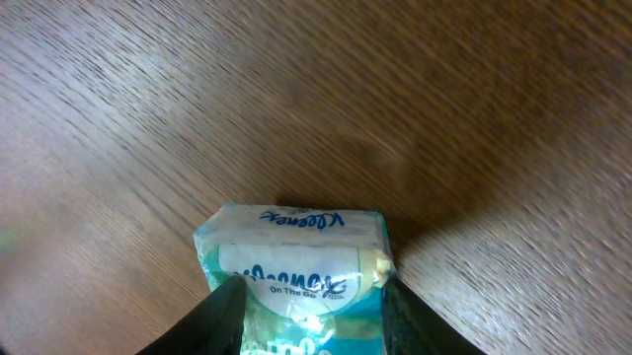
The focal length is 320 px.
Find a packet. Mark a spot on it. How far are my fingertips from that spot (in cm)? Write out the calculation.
Where the fingertips would meet: at (312, 293), depth ≈ 9.5 cm
Packet: at (308, 254), depth ≈ 8.1 cm
Ahead = object depth − fingertip depth = 8.1 − 9.5 = -1.4 cm
Right of the fingertips ≈ -0.1 cm
Down from the fingertips ≈ -1.5 cm
Distance = √(ahead² + right² + down²) = √((-1.4)² + (-0.1)² + (-1.5)²) = 2.1 cm
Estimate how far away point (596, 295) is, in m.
0.085
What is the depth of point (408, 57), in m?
0.080
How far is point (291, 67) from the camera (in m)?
0.092
